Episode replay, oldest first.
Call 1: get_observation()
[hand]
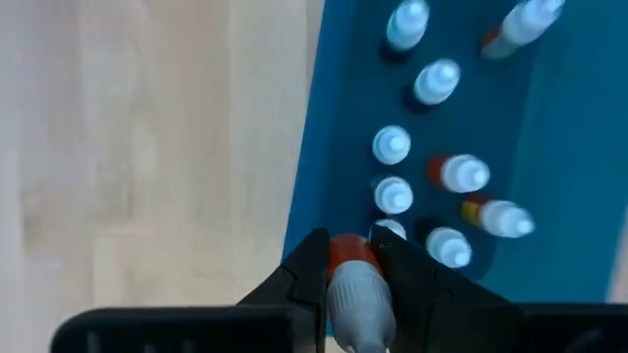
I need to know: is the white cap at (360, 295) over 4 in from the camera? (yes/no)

no

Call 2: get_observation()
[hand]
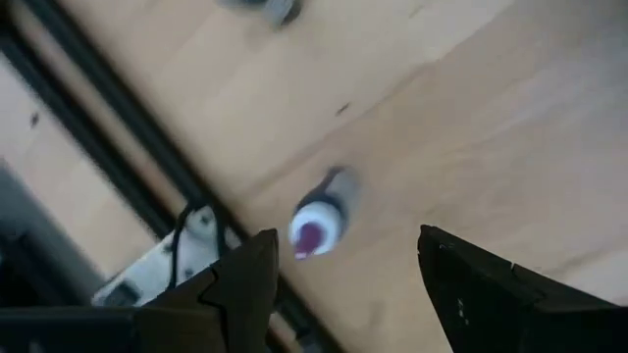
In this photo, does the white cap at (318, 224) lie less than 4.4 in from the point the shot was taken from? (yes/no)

no

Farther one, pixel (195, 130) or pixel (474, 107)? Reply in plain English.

Between pixel (195, 130) and pixel (474, 107), the greater distance from the camera belongs to pixel (195, 130).

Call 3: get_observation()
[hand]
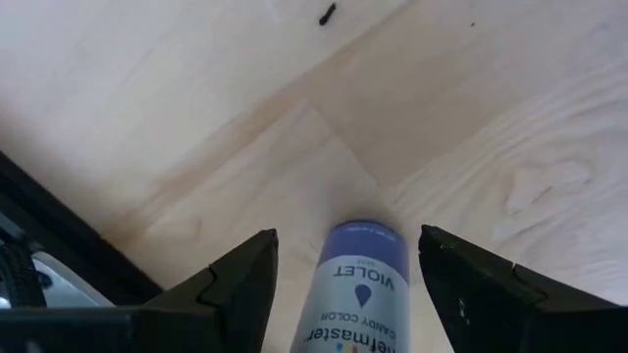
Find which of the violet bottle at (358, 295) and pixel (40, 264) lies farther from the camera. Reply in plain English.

Of the two, the violet bottle at (358, 295) and pixel (40, 264), the farther is pixel (40, 264).

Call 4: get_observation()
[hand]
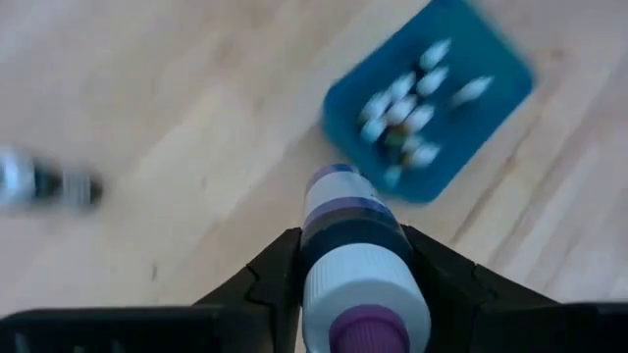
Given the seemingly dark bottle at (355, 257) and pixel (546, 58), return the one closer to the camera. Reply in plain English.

From the camera's viewpoint, the closer of the seemingly dark bottle at (355, 257) and pixel (546, 58) is the seemingly dark bottle at (355, 257).

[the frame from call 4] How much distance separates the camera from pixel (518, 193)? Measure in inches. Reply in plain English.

Pixel (518, 193) sits 14.3 in from the camera.

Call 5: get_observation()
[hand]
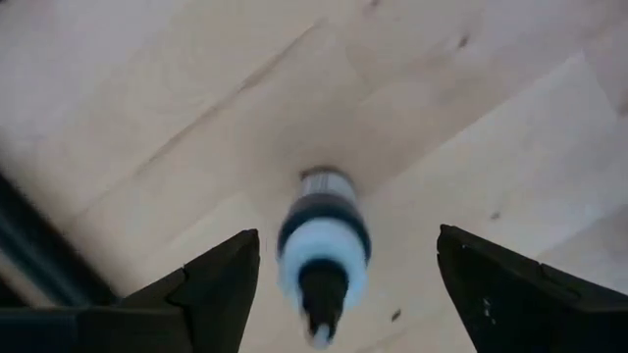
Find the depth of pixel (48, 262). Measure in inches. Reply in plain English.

Pixel (48, 262) has a depth from the camera of 7.9 in.

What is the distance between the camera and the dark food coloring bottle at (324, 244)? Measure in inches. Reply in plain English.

From the lens, the dark food coloring bottle at (324, 244) is about 4.5 in away.

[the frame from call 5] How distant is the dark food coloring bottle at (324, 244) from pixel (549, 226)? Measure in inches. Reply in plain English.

Measured point to point, pixel (549, 226) and the dark food coloring bottle at (324, 244) are 6.2 in apart.

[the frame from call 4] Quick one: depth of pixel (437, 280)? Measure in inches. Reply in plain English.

The depth of pixel (437, 280) is 2.8 in.

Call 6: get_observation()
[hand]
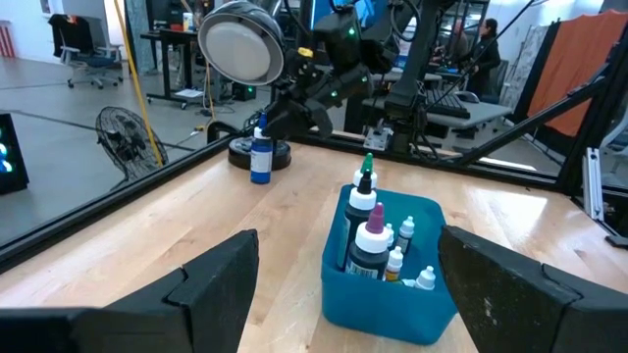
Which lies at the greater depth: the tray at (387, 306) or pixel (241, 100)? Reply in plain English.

Ranking the tray at (387, 306) and pixel (241, 100) by depth, the farther comes out as pixel (241, 100).

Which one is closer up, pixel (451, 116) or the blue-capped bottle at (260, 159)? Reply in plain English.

For pixel (451, 116) versus the blue-capped bottle at (260, 159), closer to the camera is the blue-capped bottle at (260, 159).

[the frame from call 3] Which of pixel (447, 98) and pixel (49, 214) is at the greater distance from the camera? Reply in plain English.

Between pixel (447, 98) and pixel (49, 214), the one lying at greater depth is pixel (49, 214).

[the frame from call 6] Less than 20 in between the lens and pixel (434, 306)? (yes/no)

yes

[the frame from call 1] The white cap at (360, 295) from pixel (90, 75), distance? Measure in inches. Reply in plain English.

distance from the white cap at (360, 295) to pixel (90, 75) is roughly 9.1 in

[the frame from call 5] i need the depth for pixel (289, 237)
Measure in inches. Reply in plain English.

Pixel (289, 237) lies at roughly 4.9 in from the camera.

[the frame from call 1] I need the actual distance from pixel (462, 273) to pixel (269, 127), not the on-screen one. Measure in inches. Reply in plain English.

Measured in 3D, the distance from pixel (462, 273) to pixel (269, 127) is 5.8 in.

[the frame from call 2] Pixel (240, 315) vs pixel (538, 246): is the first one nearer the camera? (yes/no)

yes

